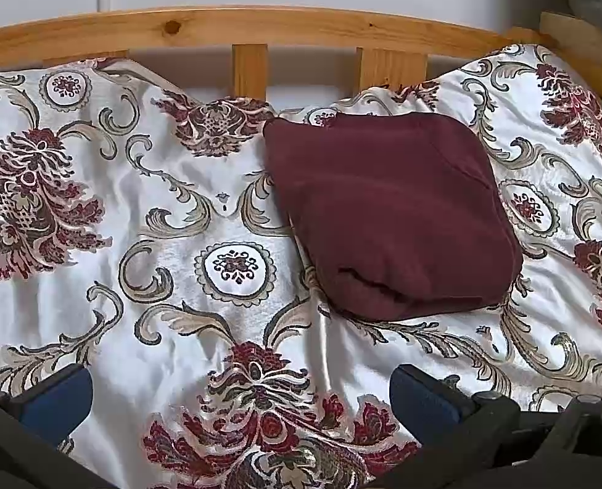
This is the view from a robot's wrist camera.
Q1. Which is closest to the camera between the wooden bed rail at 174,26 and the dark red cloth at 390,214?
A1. the dark red cloth

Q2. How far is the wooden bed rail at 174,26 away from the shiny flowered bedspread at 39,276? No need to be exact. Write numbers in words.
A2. thirty-nine centimetres

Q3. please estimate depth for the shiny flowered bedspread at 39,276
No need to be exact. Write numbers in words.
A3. thirty centimetres

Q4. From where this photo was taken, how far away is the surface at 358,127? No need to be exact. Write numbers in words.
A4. fifty centimetres

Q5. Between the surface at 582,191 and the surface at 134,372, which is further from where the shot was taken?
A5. the surface at 582,191

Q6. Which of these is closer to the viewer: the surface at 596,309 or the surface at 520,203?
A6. the surface at 596,309

